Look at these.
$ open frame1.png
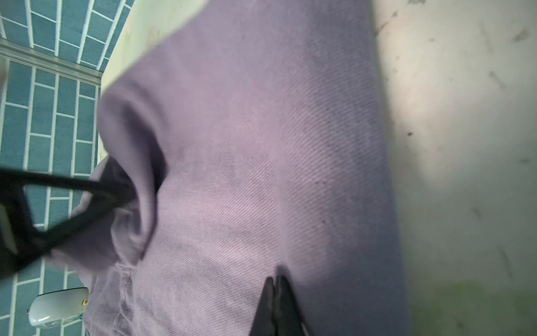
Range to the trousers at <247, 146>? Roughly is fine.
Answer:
approximately 0.10 m
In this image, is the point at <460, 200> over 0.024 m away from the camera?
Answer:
yes
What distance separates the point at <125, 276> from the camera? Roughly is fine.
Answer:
approximately 0.21 m
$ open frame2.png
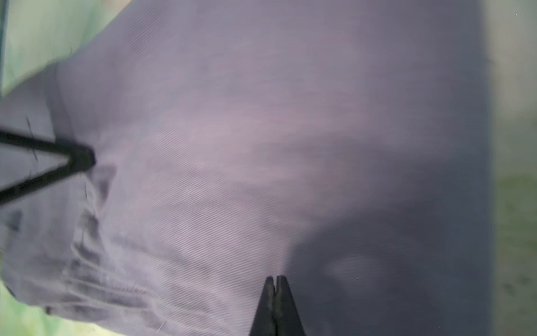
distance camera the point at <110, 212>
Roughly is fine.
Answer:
approximately 0.16 m
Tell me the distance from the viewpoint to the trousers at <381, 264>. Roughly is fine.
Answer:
approximately 0.09 m
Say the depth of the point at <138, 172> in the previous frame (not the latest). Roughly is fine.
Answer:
approximately 0.15 m
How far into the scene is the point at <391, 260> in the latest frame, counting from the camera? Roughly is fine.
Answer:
approximately 0.09 m
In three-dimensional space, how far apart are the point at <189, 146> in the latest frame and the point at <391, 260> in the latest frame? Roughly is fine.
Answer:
approximately 0.13 m
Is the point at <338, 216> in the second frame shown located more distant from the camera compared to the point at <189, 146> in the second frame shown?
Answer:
no
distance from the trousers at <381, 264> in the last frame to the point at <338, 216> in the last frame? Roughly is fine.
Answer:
approximately 0.03 m
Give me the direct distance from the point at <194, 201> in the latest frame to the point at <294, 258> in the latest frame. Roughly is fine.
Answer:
approximately 0.07 m
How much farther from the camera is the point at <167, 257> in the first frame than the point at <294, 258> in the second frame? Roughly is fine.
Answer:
0.04 m
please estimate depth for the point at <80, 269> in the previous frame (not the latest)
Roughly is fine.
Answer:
approximately 0.15 m
